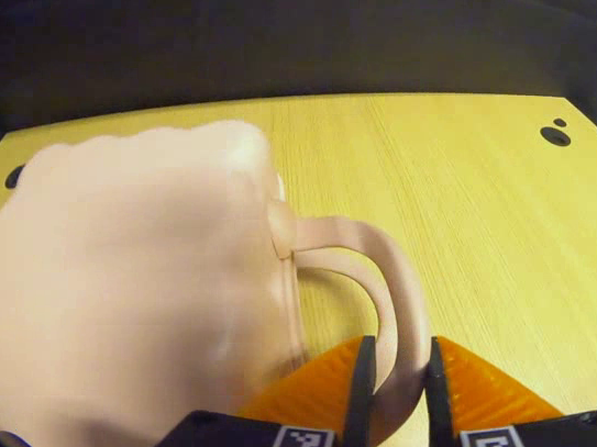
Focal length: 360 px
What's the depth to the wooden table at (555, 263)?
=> Approximately 29.8 centimetres.
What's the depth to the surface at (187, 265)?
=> Approximately 19.8 centimetres.
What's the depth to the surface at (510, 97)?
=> Approximately 49.7 centimetres.
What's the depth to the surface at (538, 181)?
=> Approximately 38.1 centimetres.
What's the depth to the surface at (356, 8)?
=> Approximately 35.2 centimetres.
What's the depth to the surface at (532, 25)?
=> Approximately 35.6 centimetres.
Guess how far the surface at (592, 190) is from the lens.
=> 36.1 centimetres, roughly.
